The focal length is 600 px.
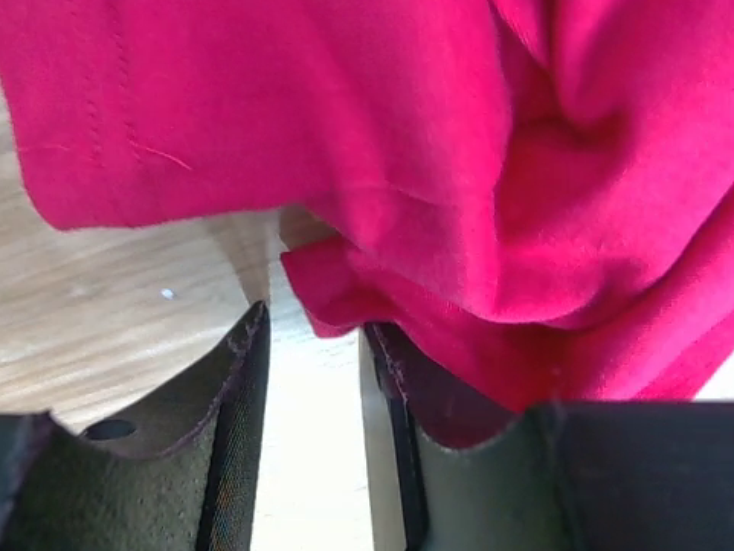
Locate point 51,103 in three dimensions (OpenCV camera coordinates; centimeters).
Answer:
(-5.8, -3.2, 10.4)

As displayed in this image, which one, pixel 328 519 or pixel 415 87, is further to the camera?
pixel 328 519

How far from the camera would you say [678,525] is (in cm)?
3.2

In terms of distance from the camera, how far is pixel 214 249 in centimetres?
13.5

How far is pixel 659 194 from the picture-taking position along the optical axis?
10.7 centimetres

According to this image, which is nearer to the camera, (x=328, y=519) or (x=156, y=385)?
(x=156, y=385)

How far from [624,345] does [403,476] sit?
2.77 inches

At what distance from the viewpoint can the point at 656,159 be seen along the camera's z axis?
4.08 inches

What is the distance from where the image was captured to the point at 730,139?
103 mm

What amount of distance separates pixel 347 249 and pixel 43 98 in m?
0.067

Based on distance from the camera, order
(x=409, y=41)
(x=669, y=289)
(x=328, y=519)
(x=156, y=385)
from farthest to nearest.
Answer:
(x=328, y=519), (x=156, y=385), (x=669, y=289), (x=409, y=41)

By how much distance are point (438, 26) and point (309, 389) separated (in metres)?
0.108

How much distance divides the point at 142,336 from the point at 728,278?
0.432ft

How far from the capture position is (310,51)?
103 mm

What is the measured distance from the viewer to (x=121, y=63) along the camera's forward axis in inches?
4.04

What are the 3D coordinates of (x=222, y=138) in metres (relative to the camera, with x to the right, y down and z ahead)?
(-0.028, -0.026, 0.111)

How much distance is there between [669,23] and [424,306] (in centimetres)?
7.2

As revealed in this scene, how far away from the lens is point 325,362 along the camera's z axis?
16.4 centimetres

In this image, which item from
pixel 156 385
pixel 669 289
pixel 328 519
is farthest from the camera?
pixel 328 519

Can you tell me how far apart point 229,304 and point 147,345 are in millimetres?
26

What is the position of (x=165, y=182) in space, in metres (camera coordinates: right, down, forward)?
(-0.039, -0.018, 0.114)

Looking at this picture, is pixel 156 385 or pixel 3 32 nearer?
pixel 3 32

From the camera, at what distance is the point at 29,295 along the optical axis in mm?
137
